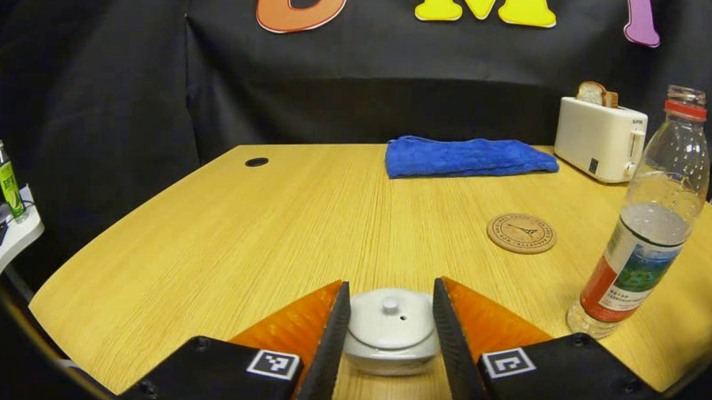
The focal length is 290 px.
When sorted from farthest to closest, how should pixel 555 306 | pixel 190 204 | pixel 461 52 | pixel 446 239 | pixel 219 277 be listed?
1. pixel 461 52
2. pixel 190 204
3. pixel 446 239
4. pixel 219 277
5. pixel 555 306

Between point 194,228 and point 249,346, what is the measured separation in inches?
12.22

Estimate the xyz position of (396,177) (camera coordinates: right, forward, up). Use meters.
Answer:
(0.066, 0.452, 0.041)

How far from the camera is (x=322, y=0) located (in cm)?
49.0

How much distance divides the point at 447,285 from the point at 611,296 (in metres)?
0.11

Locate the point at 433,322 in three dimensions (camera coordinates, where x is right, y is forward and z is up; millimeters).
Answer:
(36, 125, -72)

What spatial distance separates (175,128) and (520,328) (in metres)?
0.84

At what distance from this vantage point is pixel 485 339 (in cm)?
8.2

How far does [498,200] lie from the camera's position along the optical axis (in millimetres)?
355

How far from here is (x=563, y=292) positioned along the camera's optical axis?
0.612ft

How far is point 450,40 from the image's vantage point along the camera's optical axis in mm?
464

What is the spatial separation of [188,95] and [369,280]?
0.75 meters

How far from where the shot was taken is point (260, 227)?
33.3cm

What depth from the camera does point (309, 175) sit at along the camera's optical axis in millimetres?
476

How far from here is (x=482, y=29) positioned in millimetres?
431

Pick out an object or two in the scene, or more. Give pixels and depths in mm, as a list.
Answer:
- teapot (391, 335): 119 mm
- folded blue towel (470, 157): 453 mm
- toaster (598, 136): 334 mm
- wooden table (292, 226): 333 mm
- round coaster (522, 233): 276 mm

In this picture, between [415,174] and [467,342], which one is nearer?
[467,342]
